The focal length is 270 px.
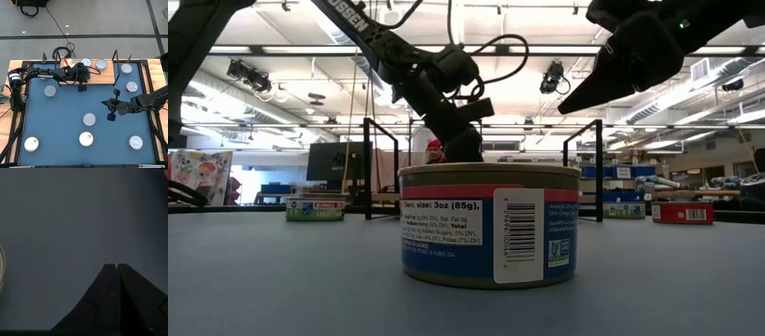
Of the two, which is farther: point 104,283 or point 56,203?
point 56,203

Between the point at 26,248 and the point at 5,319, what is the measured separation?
72 millimetres

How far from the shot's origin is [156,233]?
323mm

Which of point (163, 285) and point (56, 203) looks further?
point (56, 203)

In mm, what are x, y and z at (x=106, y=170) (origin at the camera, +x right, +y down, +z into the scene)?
(31, -116, 369)

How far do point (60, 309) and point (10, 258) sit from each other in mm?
68

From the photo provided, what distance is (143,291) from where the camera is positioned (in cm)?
7.9

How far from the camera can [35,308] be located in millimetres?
238

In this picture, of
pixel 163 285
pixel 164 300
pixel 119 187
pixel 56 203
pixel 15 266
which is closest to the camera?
pixel 164 300

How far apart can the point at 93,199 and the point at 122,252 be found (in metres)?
0.08

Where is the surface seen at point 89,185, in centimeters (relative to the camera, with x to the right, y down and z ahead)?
(0.8, -8.6, 34.2)

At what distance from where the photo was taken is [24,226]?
28.3 cm

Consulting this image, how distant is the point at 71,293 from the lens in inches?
10.00

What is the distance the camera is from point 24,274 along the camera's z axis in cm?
25.3

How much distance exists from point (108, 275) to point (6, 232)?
0.20m

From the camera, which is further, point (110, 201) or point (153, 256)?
point (110, 201)

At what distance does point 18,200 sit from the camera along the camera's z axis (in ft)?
0.99

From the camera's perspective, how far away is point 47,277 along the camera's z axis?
0.26 m

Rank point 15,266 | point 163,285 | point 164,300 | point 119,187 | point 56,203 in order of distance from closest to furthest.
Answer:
point 164,300 → point 15,266 → point 163,285 → point 56,203 → point 119,187

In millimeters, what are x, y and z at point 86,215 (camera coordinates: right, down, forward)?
(3, -44, 312)

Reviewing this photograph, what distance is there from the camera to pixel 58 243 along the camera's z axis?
0.28 m

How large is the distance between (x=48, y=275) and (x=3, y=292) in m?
0.04
